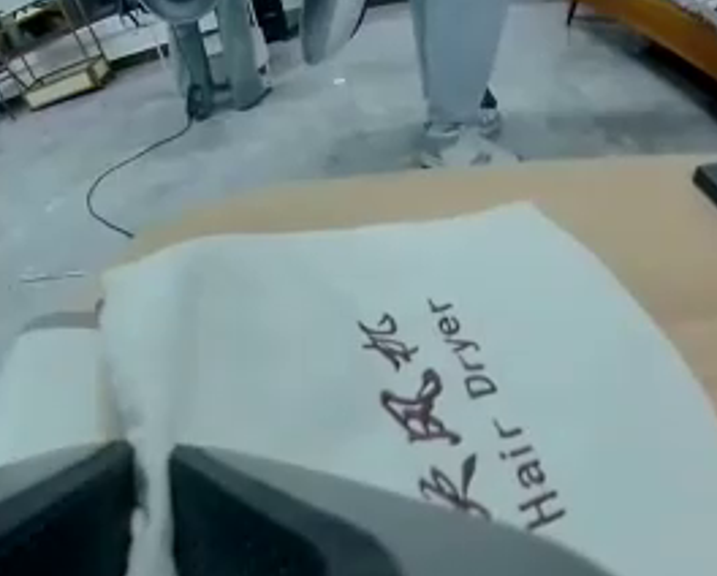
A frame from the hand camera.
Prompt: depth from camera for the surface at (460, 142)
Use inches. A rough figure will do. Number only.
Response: 46

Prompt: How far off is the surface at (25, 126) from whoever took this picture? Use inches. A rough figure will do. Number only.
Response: 73

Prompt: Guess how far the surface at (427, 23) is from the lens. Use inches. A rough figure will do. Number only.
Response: 36

